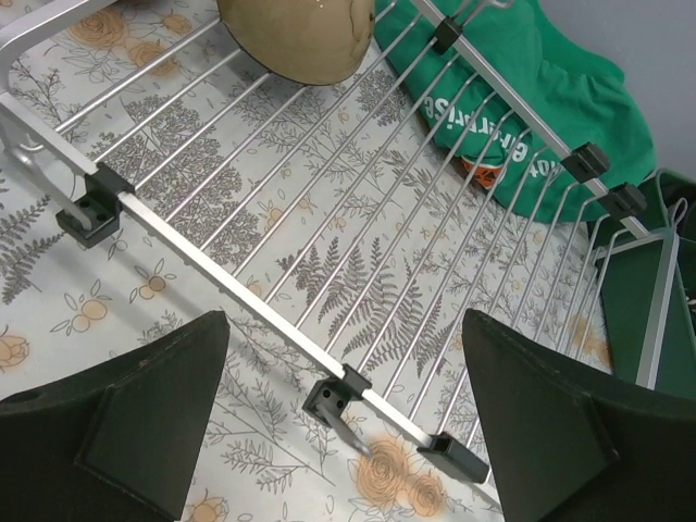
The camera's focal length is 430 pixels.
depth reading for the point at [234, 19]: 11in
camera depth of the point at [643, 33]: 18in
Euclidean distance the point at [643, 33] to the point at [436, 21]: 11in
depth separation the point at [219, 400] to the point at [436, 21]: 4in
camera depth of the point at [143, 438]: 3in
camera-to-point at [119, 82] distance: 11in
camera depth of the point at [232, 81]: 13in
